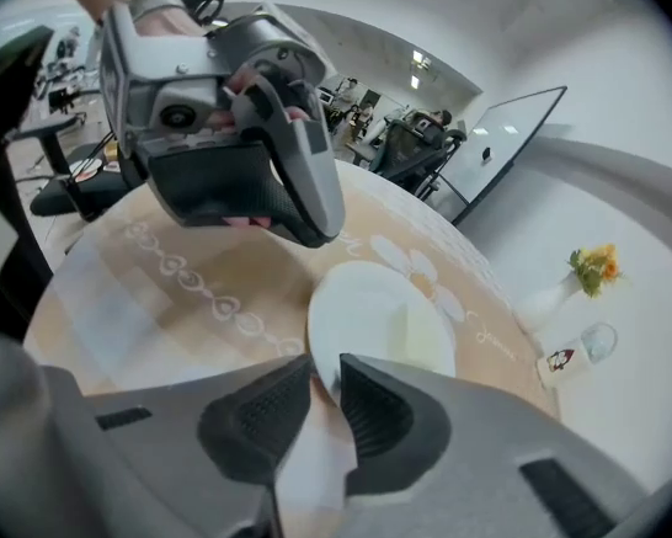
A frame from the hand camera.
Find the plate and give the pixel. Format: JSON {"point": [357, 313]}
